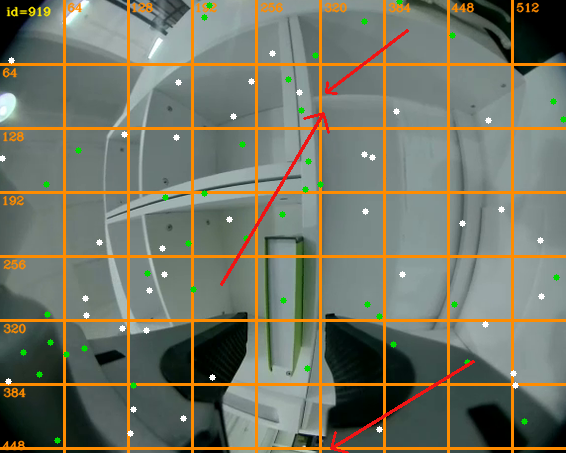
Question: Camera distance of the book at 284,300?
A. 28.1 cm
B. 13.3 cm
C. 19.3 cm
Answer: B

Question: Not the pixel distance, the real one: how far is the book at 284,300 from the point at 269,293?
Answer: 1.6 cm.

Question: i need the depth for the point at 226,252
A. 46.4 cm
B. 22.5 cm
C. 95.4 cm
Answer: A

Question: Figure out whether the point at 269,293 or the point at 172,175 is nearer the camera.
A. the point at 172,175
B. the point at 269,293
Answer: B

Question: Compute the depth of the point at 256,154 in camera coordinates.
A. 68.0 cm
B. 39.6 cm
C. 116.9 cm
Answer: B

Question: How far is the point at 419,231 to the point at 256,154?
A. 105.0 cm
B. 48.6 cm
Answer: B

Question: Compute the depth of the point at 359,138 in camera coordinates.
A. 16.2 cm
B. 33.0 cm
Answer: B

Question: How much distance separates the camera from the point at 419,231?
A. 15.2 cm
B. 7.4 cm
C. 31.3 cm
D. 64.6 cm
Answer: C

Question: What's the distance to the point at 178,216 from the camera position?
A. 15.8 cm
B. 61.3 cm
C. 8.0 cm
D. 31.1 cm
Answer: D

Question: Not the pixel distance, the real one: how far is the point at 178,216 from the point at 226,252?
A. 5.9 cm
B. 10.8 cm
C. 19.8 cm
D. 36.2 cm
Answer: C

